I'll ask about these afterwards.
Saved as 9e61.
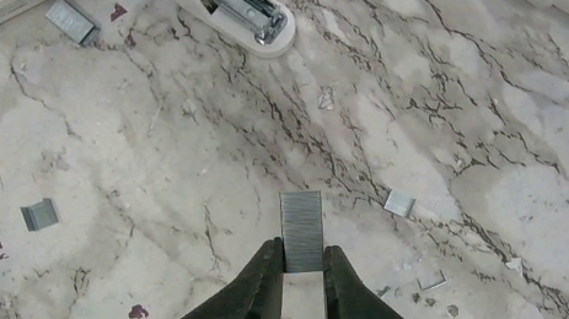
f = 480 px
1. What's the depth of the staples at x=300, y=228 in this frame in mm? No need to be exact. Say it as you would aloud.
One hundred forty-eight millimetres.
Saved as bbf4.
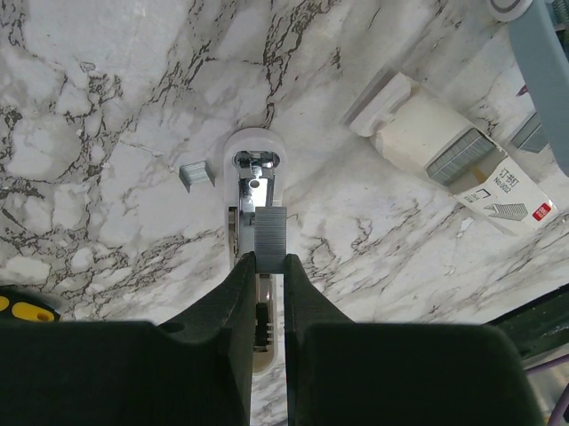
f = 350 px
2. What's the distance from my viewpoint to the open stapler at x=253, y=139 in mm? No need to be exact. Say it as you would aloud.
One hundred forty millimetres.
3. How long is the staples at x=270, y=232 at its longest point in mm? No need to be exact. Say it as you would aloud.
Twenty-seven millimetres.
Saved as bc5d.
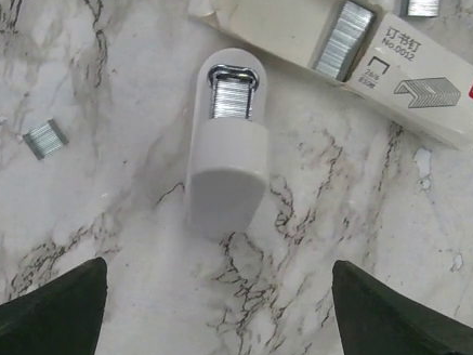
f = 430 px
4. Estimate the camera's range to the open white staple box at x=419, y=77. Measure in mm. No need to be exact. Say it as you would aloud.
One hundred fifty-four millimetres.
